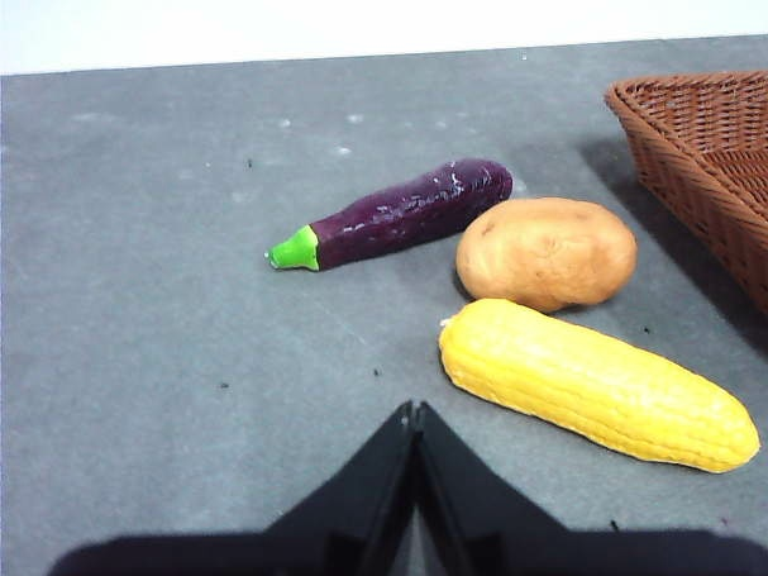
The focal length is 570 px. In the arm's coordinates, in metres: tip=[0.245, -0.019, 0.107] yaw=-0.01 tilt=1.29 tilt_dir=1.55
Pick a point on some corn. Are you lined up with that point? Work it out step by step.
Corn: at (597, 381)
Going straight down, the gripper lands: below the image
Offset right in the image ≈ 0.074 m
Offset up in the image ≈ 0.076 m
Image right, in the arm's axes = (cos(yaw), sin(yaw)) = (cos(-0.01), sin(-0.01)) = (1.000, -0.010)
Image up, in the arm's axes = (-sin(yaw), cos(yaw)) = (0.010, 1.000)
Move = offset right * image right + offset up * image up = 0.074 * (1.000, -0.010) + 0.076 * (0.010, 1.000) = (0.075, 0.075) m
New position = tip + move = (0.245, -0.019) + (0.075, 0.075) = (0.320, 0.056) m
Distance to move = sqrt(0.075^2 + 0.075^2) = 0.106 m
Lined up (within 0.02 m)? 0.106 >= 0.02, so no
